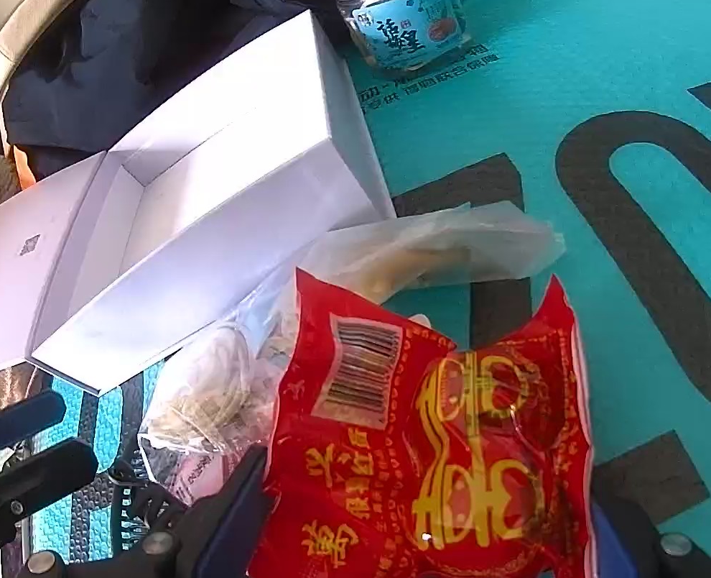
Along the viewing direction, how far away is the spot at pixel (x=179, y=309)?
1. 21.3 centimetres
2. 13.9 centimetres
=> 1. 21.3 centimetres
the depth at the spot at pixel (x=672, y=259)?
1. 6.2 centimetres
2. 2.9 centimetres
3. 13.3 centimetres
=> 3. 13.3 centimetres
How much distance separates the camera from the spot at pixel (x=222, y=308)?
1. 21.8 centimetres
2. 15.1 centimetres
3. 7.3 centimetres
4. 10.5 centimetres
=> 1. 21.8 centimetres
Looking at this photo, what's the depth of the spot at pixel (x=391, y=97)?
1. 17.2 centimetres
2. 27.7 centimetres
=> 2. 27.7 centimetres
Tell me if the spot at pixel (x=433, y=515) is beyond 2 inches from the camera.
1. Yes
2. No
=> 1. Yes
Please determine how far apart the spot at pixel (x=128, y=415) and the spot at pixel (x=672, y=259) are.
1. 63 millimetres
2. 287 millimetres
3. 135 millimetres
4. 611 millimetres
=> 2. 287 millimetres
